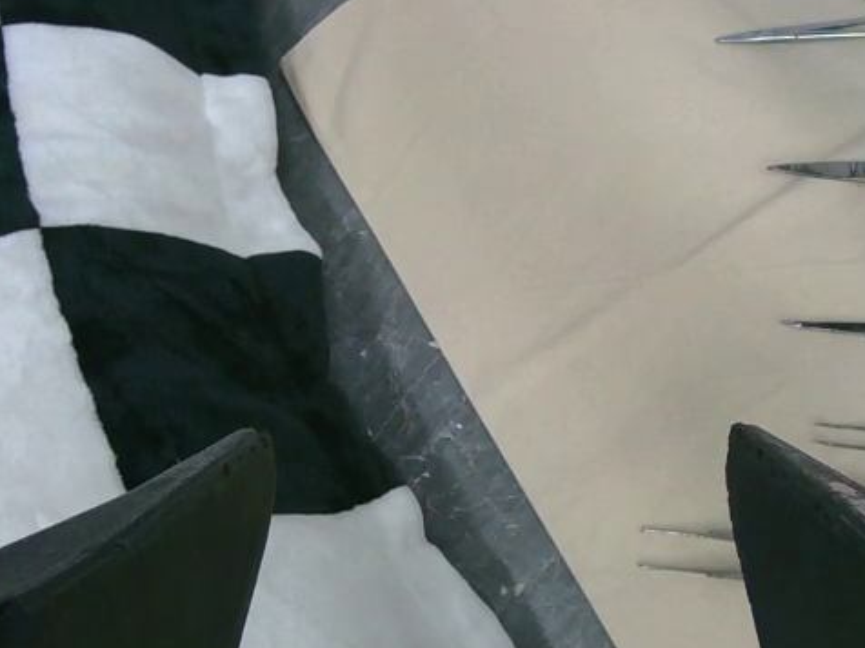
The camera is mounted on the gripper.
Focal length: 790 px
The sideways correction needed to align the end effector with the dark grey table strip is 2 in to the left.
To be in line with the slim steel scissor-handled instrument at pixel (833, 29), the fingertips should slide 7 in to the right.
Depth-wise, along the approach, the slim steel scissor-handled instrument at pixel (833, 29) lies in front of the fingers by 13 in.
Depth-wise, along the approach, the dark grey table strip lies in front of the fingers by 7 in.
